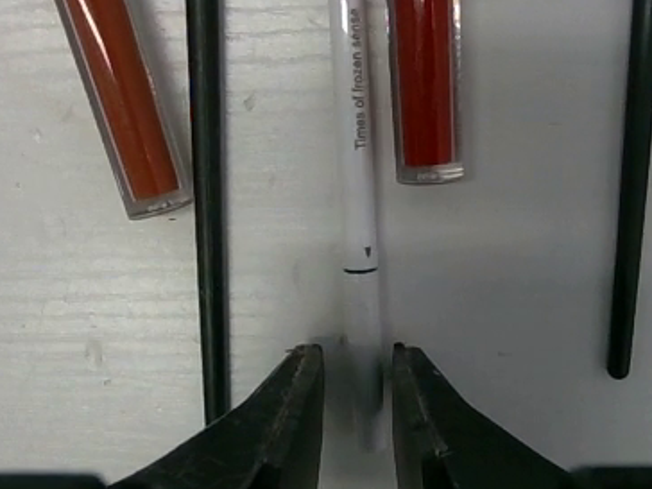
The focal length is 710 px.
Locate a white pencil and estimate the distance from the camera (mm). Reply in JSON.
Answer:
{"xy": [357, 86], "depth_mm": 135}

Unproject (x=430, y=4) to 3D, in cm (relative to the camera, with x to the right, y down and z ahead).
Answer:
(1.9, -4.2, 12.5)

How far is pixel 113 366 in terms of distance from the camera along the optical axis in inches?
6.01

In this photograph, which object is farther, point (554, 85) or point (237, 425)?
point (554, 85)

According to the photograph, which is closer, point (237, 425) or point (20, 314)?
point (237, 425)

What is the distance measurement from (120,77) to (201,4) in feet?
0.066

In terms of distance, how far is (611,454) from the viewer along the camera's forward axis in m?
0.149

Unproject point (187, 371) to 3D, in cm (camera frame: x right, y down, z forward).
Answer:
(-3.0, 2.7, 15.2)

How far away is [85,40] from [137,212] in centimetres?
3.2

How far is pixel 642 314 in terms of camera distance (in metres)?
0.142

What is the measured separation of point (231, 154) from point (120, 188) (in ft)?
0.073

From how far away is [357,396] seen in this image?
149 mm

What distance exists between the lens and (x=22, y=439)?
158 mm

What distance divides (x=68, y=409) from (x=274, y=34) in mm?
91

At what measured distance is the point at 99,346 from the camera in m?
0.152

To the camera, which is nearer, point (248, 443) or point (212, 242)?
point (248, 443)

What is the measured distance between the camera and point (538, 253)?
141 mm

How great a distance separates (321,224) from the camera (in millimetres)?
143
